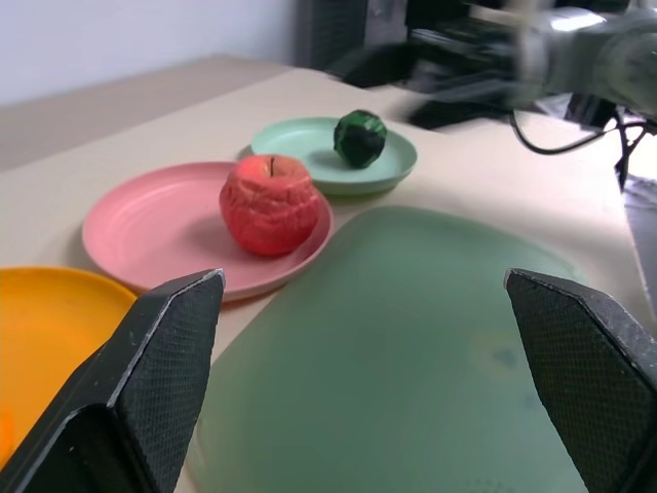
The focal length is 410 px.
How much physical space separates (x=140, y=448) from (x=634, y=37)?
359 millimetres

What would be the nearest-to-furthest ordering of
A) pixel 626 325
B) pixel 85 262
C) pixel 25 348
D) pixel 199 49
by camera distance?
pixel 626 325, pixel 25 348, pixel 85 262, pixel 199 49

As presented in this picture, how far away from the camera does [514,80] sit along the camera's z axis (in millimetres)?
263

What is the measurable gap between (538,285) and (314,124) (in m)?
0.481

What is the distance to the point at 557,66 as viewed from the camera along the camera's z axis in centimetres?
28.7

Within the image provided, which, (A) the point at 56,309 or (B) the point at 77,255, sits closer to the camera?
(A) the point at 56,309

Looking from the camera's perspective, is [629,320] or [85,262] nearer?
[629,320]

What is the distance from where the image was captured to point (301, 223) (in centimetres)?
31.5

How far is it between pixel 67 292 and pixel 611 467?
0.289 metres

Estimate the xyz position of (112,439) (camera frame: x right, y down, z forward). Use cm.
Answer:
(-3.1, 2.7, 5.7)

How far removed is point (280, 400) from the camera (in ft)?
0.716

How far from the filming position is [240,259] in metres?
0.312

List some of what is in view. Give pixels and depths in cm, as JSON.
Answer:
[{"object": "green-and-black ball", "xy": [359, 137], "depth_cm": 43.7}]

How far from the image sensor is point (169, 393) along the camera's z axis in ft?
0.230

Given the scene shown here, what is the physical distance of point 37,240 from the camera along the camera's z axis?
31.5 centimetres

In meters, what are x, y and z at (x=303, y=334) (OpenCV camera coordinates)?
(-0.016, 0.055, 0.259)

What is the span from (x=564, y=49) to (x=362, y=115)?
20.4 cm

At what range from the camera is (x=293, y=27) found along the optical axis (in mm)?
1129
